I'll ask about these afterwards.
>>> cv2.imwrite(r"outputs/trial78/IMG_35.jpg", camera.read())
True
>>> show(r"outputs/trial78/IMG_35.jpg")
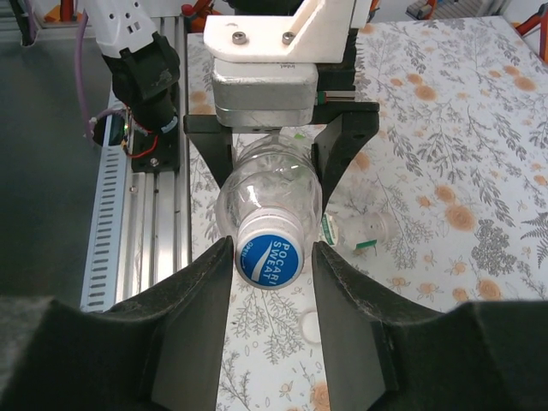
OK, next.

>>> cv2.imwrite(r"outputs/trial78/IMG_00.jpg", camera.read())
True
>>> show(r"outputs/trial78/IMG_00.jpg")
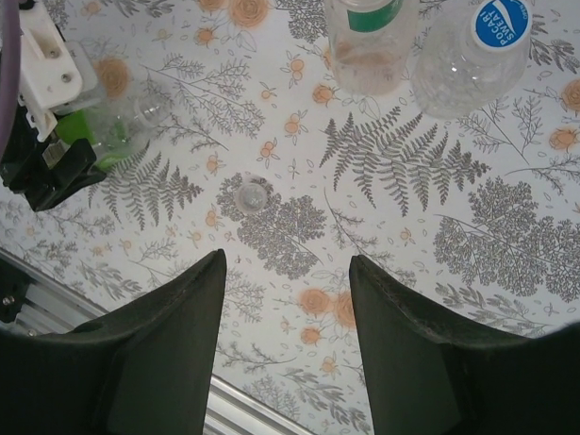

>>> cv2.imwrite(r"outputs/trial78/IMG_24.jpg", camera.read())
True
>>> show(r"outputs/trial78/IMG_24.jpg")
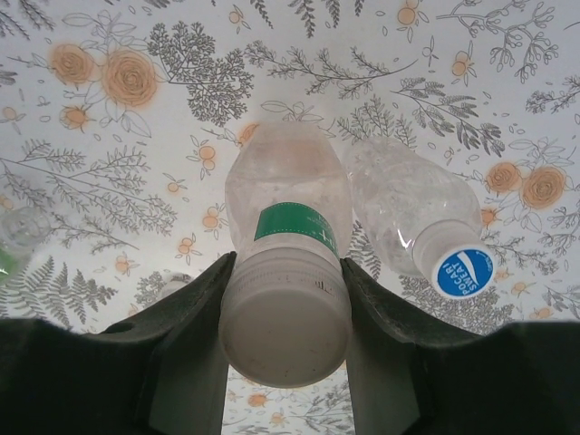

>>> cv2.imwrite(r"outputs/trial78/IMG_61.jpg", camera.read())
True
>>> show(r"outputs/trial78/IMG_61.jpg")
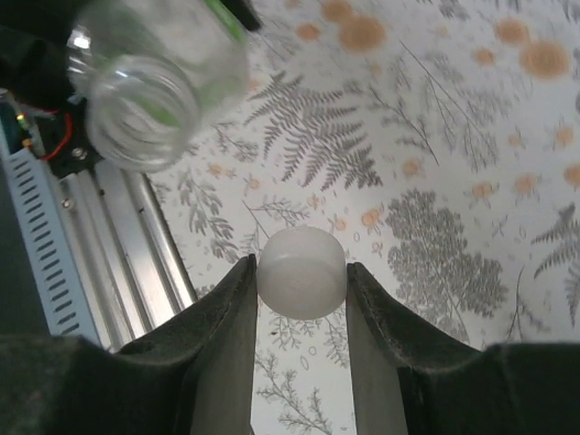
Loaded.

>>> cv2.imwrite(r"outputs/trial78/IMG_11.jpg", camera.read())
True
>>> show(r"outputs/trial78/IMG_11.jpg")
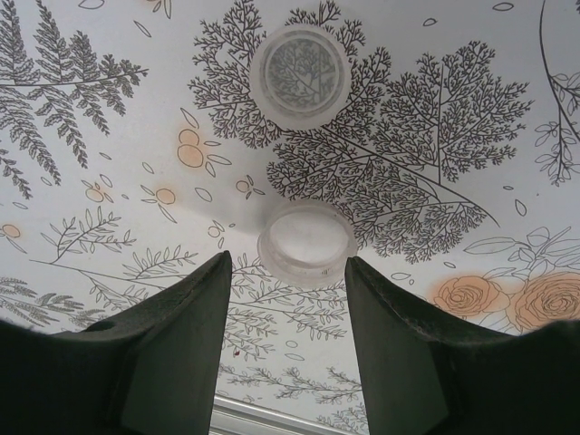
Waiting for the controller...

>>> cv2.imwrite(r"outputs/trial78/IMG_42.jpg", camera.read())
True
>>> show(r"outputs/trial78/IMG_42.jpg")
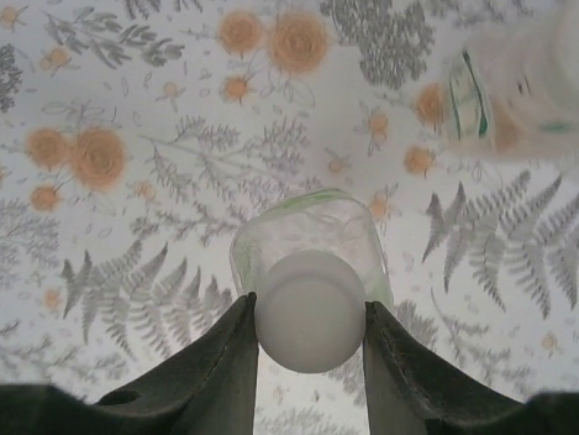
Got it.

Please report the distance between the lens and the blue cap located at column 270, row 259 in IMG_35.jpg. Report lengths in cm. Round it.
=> 14 cm
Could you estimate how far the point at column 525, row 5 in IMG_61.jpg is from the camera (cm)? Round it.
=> 41 cm
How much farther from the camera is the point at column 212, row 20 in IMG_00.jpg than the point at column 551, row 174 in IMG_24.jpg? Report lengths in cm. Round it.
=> 7 cm
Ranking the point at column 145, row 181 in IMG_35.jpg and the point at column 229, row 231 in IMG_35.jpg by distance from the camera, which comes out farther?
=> the point at column 145, row 181 in IMG_35.jpg
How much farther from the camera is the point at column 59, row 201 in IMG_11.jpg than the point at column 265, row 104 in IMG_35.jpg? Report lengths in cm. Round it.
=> 3 cm
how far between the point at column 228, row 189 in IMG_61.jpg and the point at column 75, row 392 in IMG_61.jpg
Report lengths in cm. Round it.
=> 37 cm
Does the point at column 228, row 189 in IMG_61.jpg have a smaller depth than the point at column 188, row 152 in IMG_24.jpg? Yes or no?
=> no
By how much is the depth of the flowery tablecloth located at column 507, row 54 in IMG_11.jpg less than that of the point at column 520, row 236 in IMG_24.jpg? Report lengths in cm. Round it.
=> 22 cm
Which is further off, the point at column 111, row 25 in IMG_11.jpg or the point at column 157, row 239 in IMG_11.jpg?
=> the point at column 157, row 239 in IMG_11.jpg
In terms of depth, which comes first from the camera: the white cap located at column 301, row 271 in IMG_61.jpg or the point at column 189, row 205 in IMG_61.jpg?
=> the white cap located at column 301, row 271 in IMG_61.jpg
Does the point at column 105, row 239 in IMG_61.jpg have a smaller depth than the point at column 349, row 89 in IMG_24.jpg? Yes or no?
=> no
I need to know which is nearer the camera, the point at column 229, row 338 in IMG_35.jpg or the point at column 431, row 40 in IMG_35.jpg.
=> the point at column 229, row 338 in IMG_35.jpg
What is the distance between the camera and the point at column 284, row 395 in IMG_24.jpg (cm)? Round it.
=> 40 cm
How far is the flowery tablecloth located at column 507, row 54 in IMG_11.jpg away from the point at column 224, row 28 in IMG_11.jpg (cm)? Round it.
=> 9 cm
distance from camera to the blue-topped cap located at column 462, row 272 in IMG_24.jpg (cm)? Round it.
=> 16 cm
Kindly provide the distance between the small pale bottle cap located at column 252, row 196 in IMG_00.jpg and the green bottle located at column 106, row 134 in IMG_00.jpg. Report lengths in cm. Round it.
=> 16 cm
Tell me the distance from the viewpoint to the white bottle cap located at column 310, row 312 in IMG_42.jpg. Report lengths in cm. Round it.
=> 14 cm
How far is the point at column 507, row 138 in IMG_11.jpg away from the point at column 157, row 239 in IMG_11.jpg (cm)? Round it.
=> 15 cm
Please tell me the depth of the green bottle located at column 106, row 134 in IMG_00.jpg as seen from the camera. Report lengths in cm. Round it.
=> 37 cm
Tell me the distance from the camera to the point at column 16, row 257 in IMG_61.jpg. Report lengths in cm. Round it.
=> 43 cm
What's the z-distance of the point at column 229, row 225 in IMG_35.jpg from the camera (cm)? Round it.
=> 18 cm
